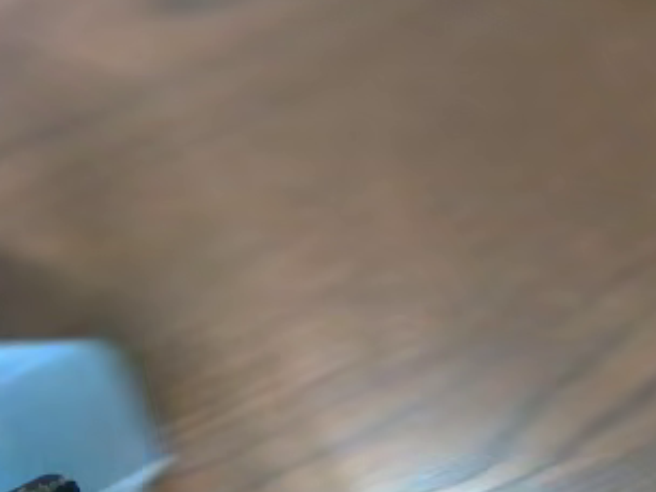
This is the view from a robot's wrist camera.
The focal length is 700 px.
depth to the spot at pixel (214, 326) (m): 0.315
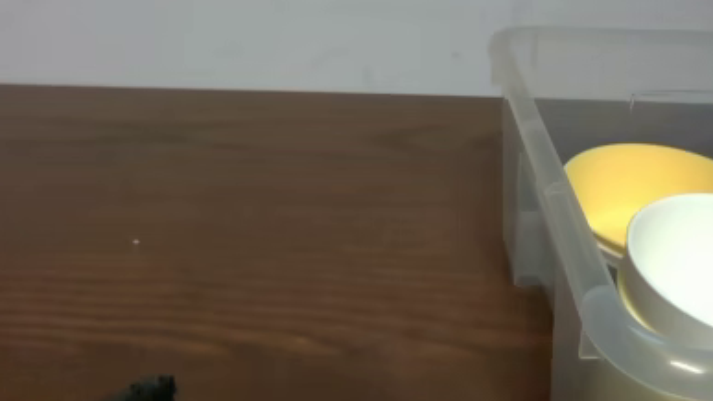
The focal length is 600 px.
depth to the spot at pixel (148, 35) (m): 0.609
